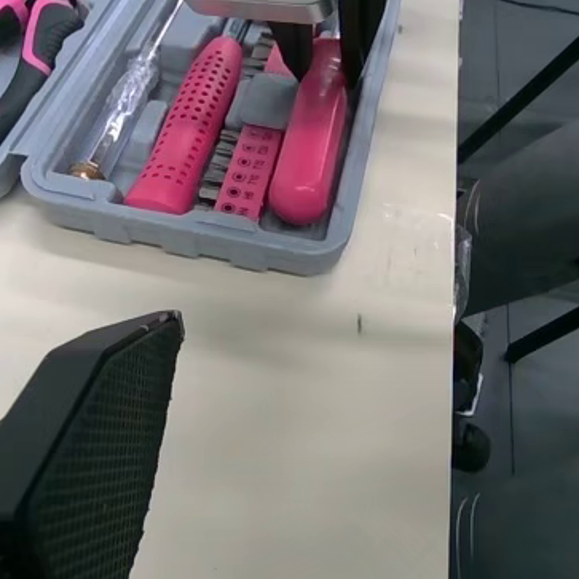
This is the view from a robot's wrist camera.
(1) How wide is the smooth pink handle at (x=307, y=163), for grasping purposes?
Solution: 2.1 cm
